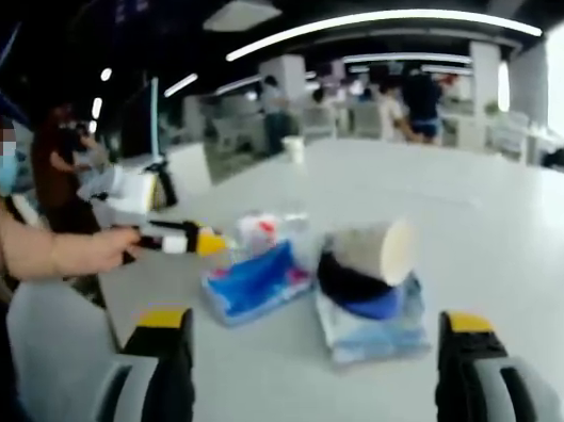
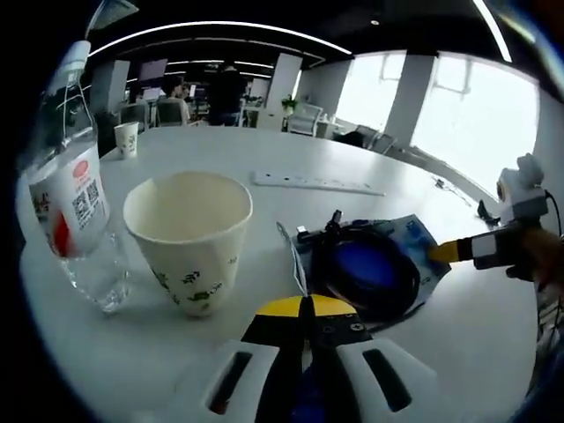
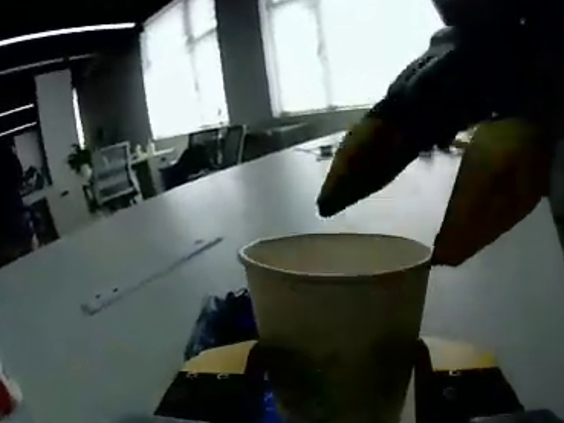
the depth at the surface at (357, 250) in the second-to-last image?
17 cm
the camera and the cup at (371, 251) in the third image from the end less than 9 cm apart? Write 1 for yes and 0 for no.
0
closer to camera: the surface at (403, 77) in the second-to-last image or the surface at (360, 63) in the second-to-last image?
the surface at (403, 77) in the second-to-last image
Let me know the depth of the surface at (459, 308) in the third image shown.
29 cm
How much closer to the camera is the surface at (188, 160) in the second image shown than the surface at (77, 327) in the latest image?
6 cm
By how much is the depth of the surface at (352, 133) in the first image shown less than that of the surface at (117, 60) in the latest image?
193 cm
